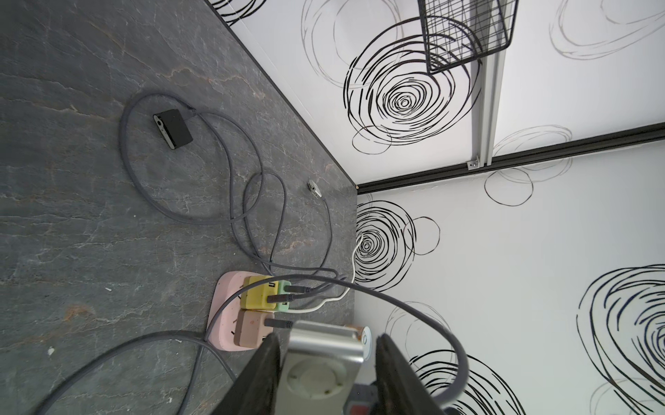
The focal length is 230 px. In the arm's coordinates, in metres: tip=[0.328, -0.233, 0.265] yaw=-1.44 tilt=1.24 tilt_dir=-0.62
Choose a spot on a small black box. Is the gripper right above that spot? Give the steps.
Small black box: pixel (173, 128)
Going straight down, the gripper lands at: (72, 312)
Offset right in the picture ≈ 0.041 m
Offset up in the picture ≈ 0.197 m
Picture right, in the arm's axes = (cos(yaw), sin(yaw)) = (cos(-1.44), sin(-1.44)) = (0.130, -0.991)
Picture up, in the arm's axes = (-sin(yaw), cos(yaw)) = (0.991, 0.130)
Move = offset right · picture right + offset up · picture up = 0.041 · (0.130, -0.991) + 0.197 · (0.991, 0.130) = (0.201, -0.015) m
Target = tip + move = (0.328, -0.233) + (0.201, -0.015) = (0.529, -0.248) m
Length of the move = √(0.201² + (-0.015)²) = 0.202 m
Lined up (within 0.02 m)? 0.202 ≥ 0.02, so no
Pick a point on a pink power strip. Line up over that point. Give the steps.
Pink power strip: pixel (223, 333)
Going straight down, the gripper lands at: (72, 312)
Offset right in the picture ≈ 0.138 m
Offset up in the picture ≈ -0.034 m
Picture right, in the arm's axes = (cos(yaw), sin(yaw)) = (cos(-1.44), sin(-1.44)) = (0.130, -0.991)
Picture up, in the arm's axes = (-sin(yaw), cos(yaw)) = (0.991, 0.130)
Move = offset right · picture right + offset up · picture up = 0.138 · (0.130, -0.991) + (-0.034) · (0.991, 0.130) = (-0.016, -0.141) m
Target = tip + move = (0.328, -0.233) + (-0.016, -0.141) = (0.312, -0.374) m
Length of the move = √((-0.016)² + (-0.141)²) = 0.142 m
Lined up before moving (within 0.02 m)? 0.142 ≥ 0.02, so no
